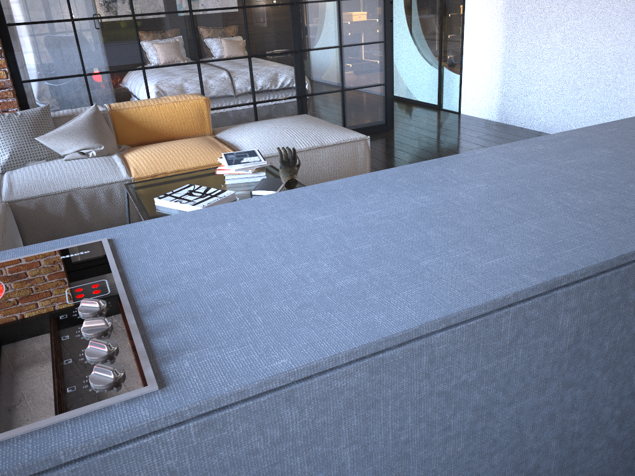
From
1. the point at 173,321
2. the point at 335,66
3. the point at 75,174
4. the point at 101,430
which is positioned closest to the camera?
the point at 101,430

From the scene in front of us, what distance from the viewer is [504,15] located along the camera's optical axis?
4.98 m

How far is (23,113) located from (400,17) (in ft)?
14.6

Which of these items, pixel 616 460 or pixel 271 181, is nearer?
pixel 616 460

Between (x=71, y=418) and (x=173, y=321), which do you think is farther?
(x=173, y=321)

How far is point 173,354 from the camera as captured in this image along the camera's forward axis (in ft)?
2.23

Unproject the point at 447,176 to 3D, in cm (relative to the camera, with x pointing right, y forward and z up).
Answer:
(29, 125, 15)

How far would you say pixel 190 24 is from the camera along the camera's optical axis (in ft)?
13.9

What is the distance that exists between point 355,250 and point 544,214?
37cm

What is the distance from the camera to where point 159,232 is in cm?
105

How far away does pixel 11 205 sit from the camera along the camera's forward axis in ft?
9.48

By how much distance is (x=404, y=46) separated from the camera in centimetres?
644

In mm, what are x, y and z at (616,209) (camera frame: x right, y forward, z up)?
(551, 1013, 60)

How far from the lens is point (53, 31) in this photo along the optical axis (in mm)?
3848

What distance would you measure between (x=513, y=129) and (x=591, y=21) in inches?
43.3

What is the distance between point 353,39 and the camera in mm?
4848

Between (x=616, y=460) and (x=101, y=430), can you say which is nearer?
(x=101, y=430)

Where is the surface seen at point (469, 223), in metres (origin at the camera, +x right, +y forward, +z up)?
(0.27, 1.00, 0.03)

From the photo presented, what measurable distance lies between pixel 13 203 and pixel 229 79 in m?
2.15

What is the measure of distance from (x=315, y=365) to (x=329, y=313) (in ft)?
0.36

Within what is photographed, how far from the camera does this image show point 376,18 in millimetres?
4878

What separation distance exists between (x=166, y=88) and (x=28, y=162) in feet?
4.46

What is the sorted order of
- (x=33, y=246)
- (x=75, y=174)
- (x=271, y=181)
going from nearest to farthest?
(x=33, y=246), (x=271, y=181), (x=75, y=174)
